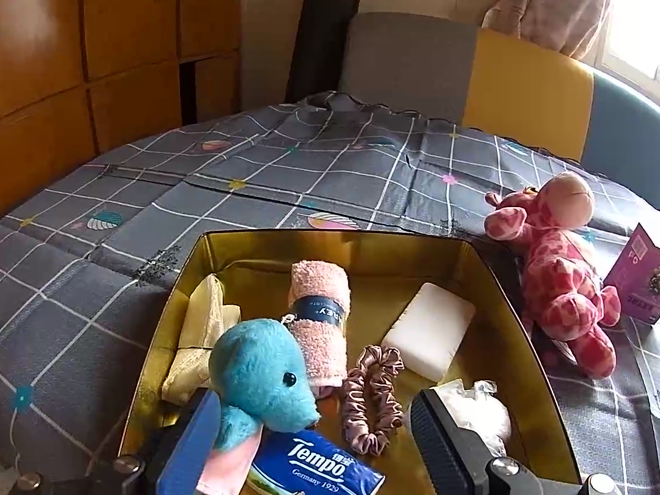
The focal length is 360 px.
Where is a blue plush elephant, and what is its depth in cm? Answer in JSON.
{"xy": [257, 361], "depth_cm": 18.7}
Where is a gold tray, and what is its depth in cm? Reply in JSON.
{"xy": [386, 267], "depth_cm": 36.6}
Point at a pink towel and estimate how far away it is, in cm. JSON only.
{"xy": [224, 472], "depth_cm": 17.4}
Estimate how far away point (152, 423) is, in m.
0.216
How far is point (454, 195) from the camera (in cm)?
54.8
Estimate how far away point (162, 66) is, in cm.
84.5
